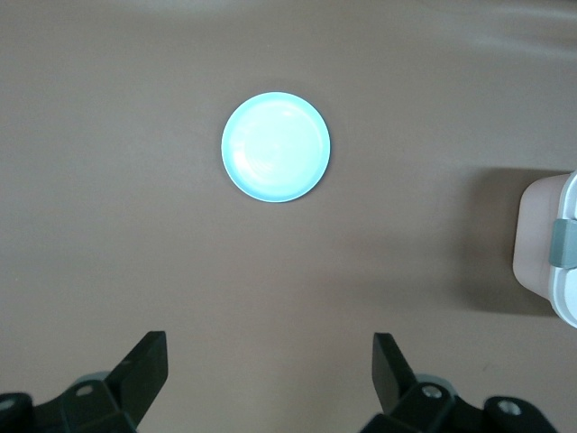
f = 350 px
### Estimate the camera's range to the spot at pixel (259, 250). [millimetres] A rough figure will do. Number only.
626

### How far apart are the spot at pixel (114, 312) and the spot at pixel (269, 288) in real space, point to point in millimetres? A rough figure will do. Number only.
291

### What distance is the spot at pixel (269, 288) from the camera at in millimetres? A rough figure will do. Number only.
631

### How far away does the spot at pixel (324, 407) sit from the point where this was shot in millimetres? A rough figure will do. Number only.
647

